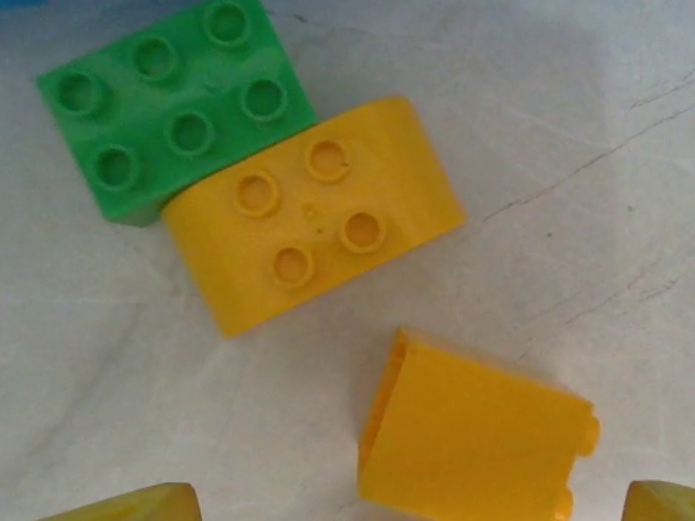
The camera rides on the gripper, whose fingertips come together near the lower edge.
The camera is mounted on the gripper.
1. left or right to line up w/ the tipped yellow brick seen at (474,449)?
right
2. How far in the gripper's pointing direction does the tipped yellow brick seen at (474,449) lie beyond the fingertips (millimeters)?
19 millimeters
